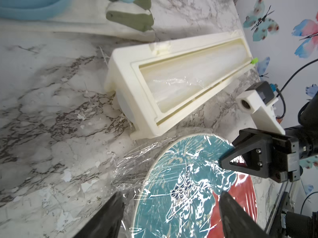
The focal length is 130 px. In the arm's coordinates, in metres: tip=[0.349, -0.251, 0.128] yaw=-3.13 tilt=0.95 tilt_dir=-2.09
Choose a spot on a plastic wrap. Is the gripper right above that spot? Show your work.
Plastic wrap: at (142, 162)
Going straight down, the gripper lands at: (122, 182)
Offset right in the picture: about 0.026 m
Offset up in the picture: about 0.025 m
Picture right, in the arm's axes = (cos(yaw), sin(yaw)) = (cos(-3.13), sin(-3.13)) = (-1.000, -0.012)
Picture up, in the arm's axes = (-sin(yaw), cos(yaw)) = (0.012, -1.000)
Move = offset right * picture right + offset up * picture up = 0.026 * (-1.000, -0.012) + 0.025 * (0.012, -1.000) = (-0.026, -0.025) m
New position = tip + move = (0.349, -0.251) + (-0.026, -0.025) = (0.323, -0.276) m
Distance to move = sqrt((-0.026)^2 + (-0.025)^2) = 0.036 m
Lined up (within 0.02 m)? 0.036 >= 0.02, so no
